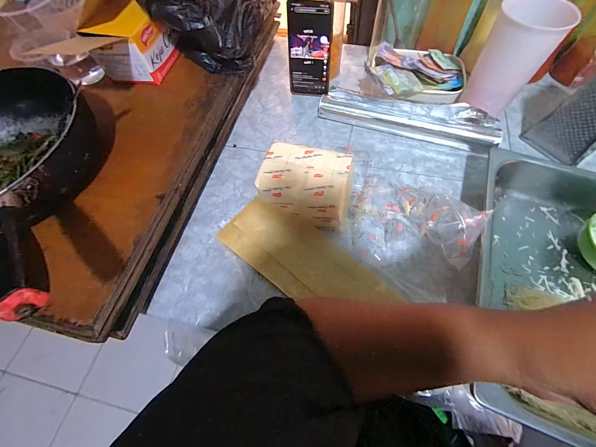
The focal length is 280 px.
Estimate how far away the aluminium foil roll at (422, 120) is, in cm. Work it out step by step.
Endpoints: (321, 96), (502, 136)
Actual size ≈ 33.0 cm
Size in pixels = √((502 - 321)² + (136 - 96)²) = 185 px
Distance = focal length × actual size / size in pixels = 280 × 33.0 / 185 = 49.9 cm
